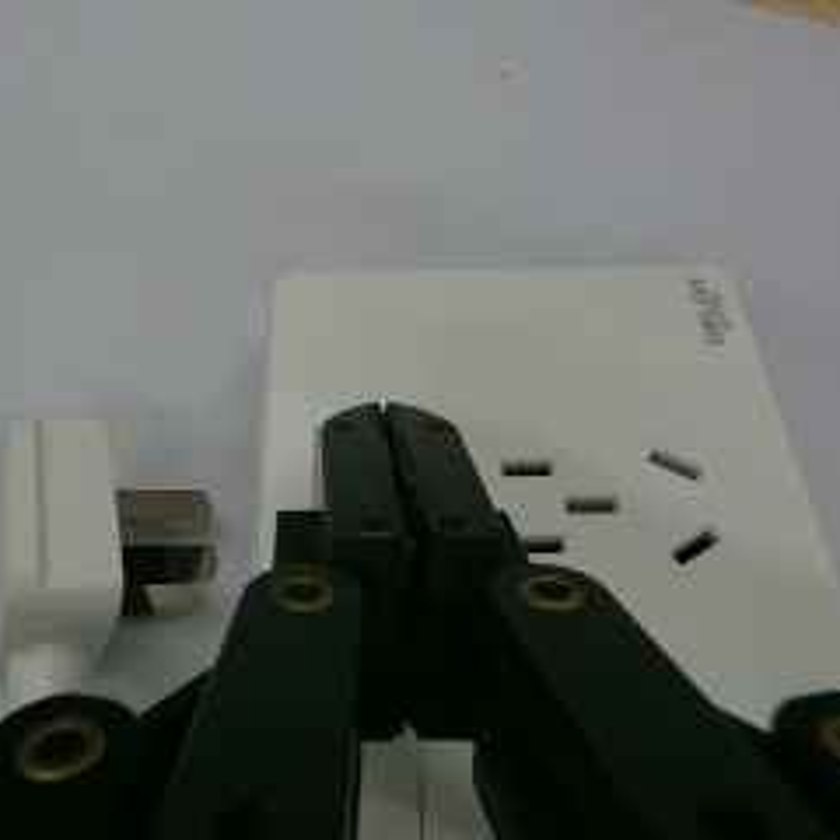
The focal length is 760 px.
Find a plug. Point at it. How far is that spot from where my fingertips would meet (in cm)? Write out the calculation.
Where the fingertips would meet: pixel (377, 464), depth: about 11.2 cm
Plug: pixel (85, 579), depth: about 10.5 cm
Ahead = object depth - fingertip depth = 10.5 - 11.2 = -0.7 cm
Right of the fingertips: about -4.1 cm
Down from the fingertips: about 1.6 cm
Distance = sqrt(ahead^2 + right^2 + down^2) = sqrt((-0.7)^2 + (-4.1)^2 + 1.6^2) = 4.5 cm
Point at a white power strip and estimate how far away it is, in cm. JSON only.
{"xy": [589, 369], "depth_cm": 12.9}
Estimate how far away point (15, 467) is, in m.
0.111
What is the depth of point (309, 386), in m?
0.130
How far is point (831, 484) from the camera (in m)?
0.143
